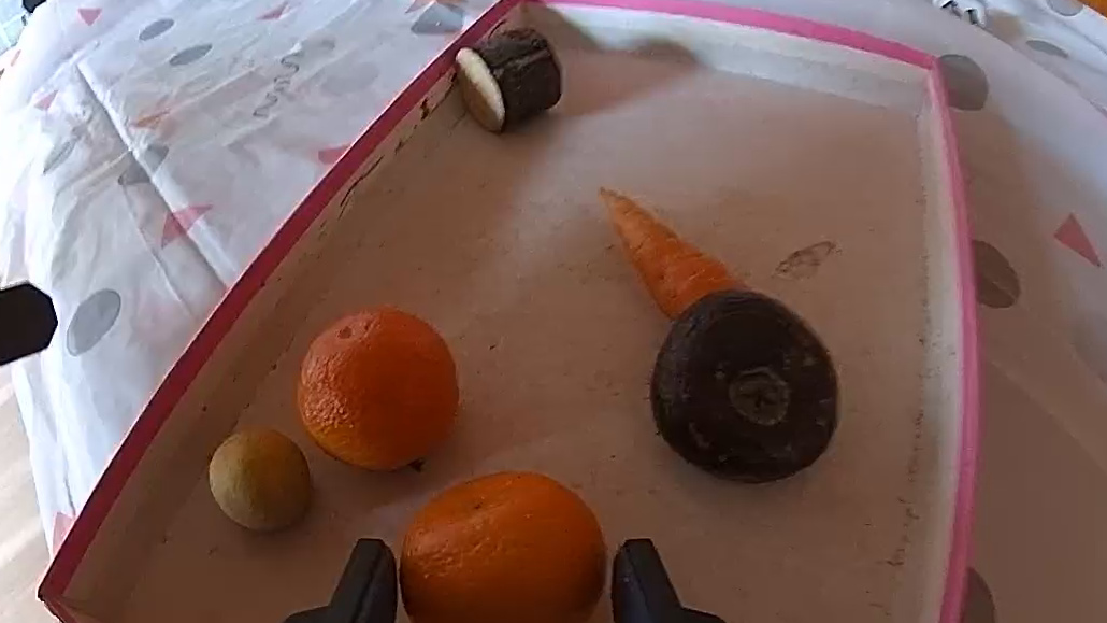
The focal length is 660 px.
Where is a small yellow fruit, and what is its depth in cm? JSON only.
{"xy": [257, 476], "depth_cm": 14.7}
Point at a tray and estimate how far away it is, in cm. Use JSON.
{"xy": [794, 145], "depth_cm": 21.7}
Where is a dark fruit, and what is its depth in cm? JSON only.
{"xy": [741, 388], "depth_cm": 13.7}
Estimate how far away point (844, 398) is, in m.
0.158
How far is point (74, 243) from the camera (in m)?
0.262
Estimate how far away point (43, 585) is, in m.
0.128
